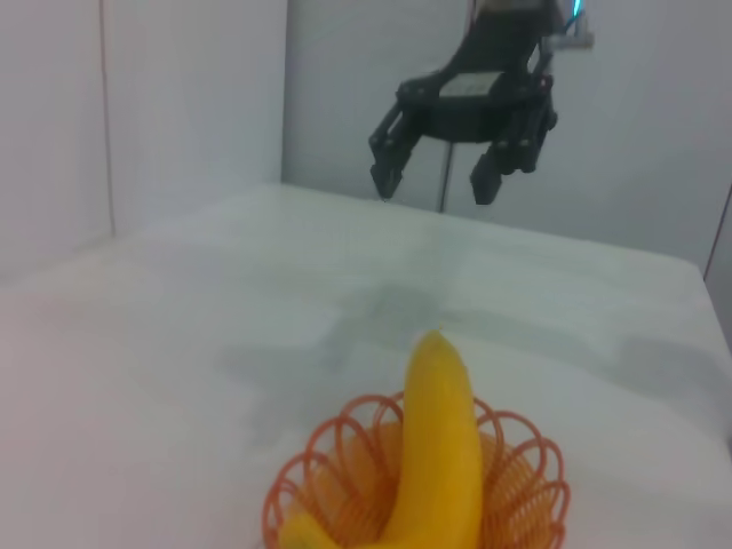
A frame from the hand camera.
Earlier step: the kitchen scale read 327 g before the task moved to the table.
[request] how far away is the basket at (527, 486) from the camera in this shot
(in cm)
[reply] 35.7
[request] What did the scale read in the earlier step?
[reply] 327 g
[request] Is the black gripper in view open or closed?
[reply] The gripper is open, with its two fingers spread apart.
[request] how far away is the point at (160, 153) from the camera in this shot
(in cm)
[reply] 77.0
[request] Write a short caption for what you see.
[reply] Robot gripper above a white table
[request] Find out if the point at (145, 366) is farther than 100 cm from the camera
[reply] no
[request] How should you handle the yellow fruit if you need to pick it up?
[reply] Grip it gently around the middle so that it doesn't get bruised or squashed.
